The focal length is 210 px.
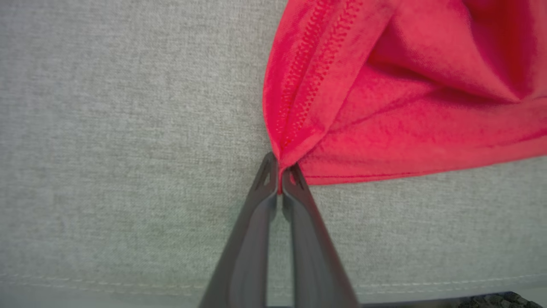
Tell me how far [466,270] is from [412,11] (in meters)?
0.133

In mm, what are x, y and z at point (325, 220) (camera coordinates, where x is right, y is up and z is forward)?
(25, -36, 101)

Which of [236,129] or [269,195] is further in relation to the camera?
[236,129]

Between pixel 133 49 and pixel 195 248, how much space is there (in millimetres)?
98

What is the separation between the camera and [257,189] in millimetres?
79

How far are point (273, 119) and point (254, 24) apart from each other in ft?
0.165

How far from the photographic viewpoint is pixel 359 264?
0.101m

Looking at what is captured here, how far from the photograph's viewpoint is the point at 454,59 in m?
0.089

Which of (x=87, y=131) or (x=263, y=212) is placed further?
(x=87, y=131)

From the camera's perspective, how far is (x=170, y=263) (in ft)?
0.303

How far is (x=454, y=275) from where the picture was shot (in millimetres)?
105

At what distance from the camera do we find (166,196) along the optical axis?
0.304ft

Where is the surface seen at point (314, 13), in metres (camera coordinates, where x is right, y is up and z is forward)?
(0.018, 0.060, 0.093)

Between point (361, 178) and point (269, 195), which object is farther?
point (361, 178)

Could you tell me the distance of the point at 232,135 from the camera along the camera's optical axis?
9.8cm

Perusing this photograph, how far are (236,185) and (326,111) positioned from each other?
53 millimetres

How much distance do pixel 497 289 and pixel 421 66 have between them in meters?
0.131

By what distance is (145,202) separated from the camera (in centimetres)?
9.2

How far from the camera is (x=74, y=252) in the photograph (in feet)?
0.286

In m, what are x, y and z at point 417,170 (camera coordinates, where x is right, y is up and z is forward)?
(0.074, -0.013, 0.105)

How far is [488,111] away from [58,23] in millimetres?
225
